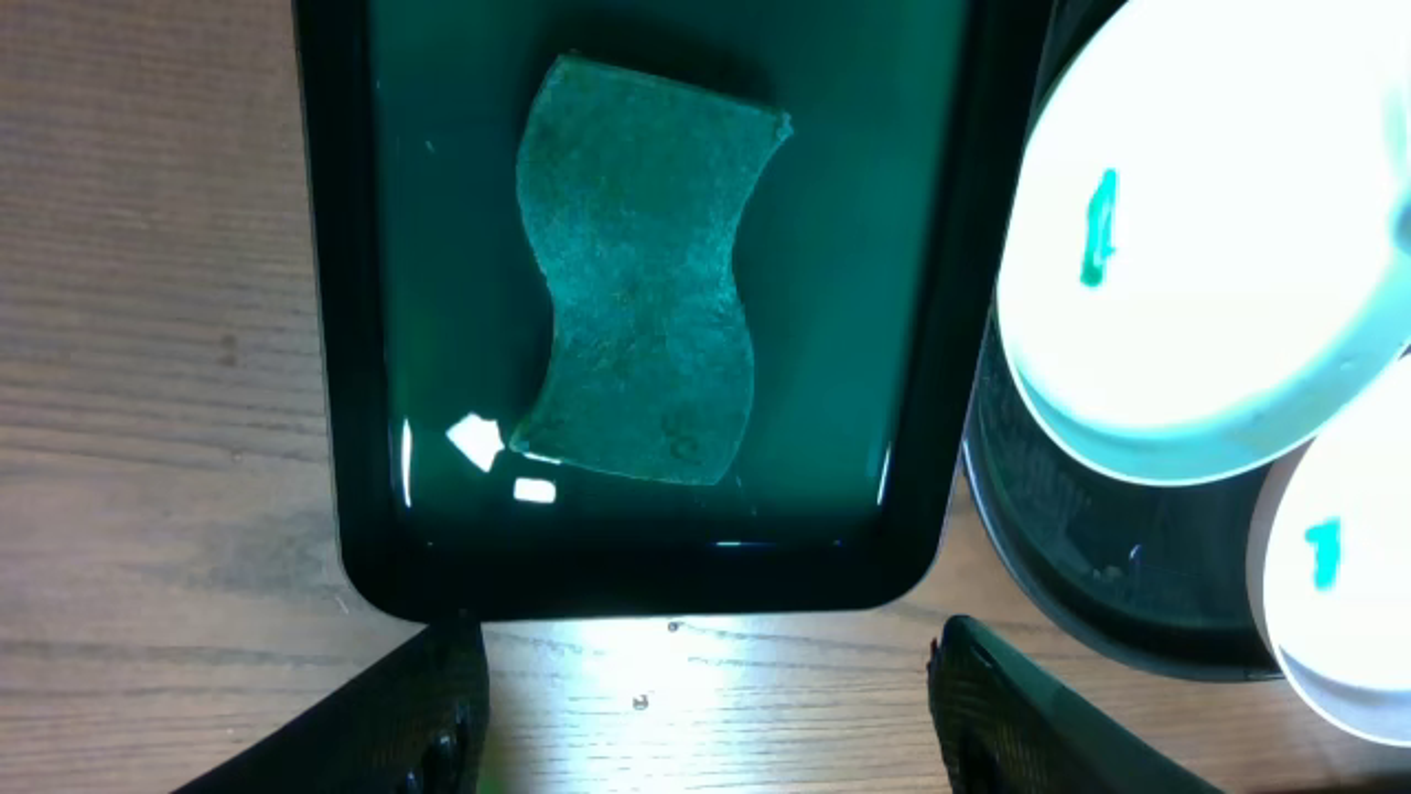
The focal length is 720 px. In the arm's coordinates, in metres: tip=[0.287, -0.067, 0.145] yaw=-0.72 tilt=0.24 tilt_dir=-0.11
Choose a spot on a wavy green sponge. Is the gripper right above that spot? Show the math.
Wavy green sponge: pixel (642, 298)
Spot straight below the gripper: (624, 383)
Offset right in the picture ≈ 0.006 m
Offset up in the picture ≈ 0.025 m
Picture right, in the arm's axes = (cos(yaw), sin(yaw)) = (cos(-0.72), sin(-0.72)) = (0.752, -0.659)
Picture up, in the arm's axes = (-sin(yaw), cos(yaw)) = (0.659, 0.752)
Move = offset right × picture right + offset up × picture up = 0.006 × (0.752, -0.659) + 0.025 × (0.659, 0.752) = (0.021, 0.015) m
New position = tip + move = (0.287, -0.067) + (0.021, 0.015) = (0.308, -0.052) m
Length of the move = √(0.021² + 0.015²) = 0.026 m
Lined up (within 0.02 m)? 0.026 ≥ 0.02, so no
